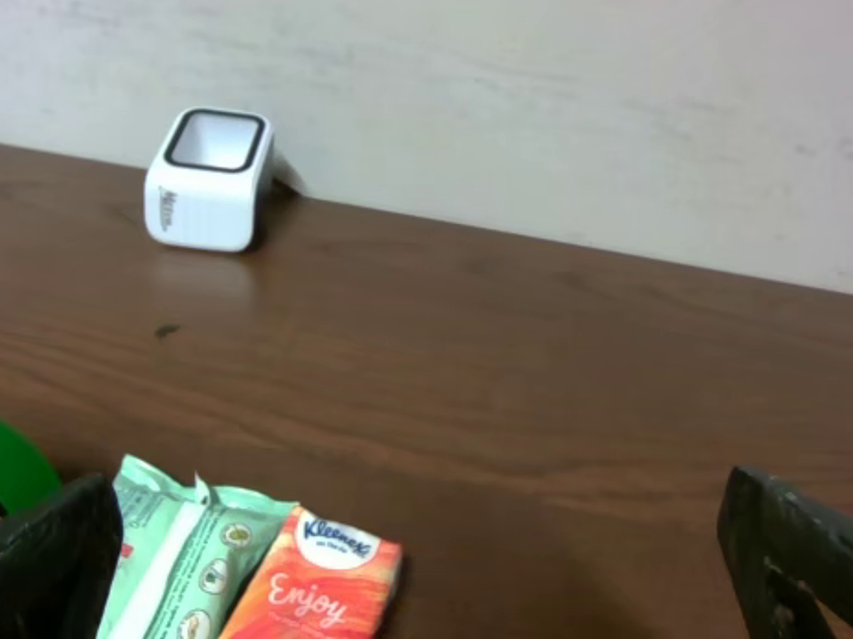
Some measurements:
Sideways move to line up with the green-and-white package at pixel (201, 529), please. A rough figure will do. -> 0.08 metres left
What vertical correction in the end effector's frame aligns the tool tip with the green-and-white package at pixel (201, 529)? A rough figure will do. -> 0.11 metres down
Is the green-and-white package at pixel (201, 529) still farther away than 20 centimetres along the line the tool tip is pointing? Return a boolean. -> False
